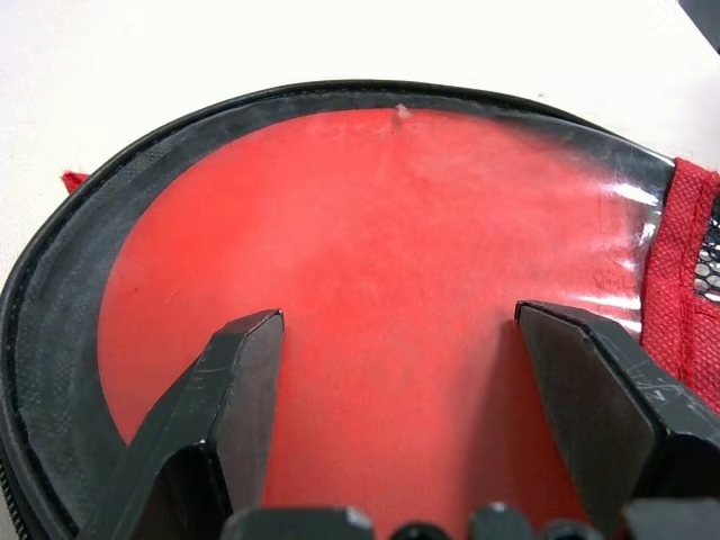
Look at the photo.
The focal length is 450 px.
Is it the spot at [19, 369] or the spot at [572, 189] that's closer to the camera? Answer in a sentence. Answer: It looks like the spot at [19, 369] is nearer.
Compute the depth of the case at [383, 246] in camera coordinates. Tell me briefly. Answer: Close to 124mm.
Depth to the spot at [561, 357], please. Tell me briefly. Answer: Roughly 84mm.
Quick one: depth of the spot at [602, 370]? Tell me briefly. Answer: Approximately 69mm.
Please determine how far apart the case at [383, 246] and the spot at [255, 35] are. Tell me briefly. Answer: Approximately 148mm.
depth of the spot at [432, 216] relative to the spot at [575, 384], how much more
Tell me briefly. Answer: About 54mm.
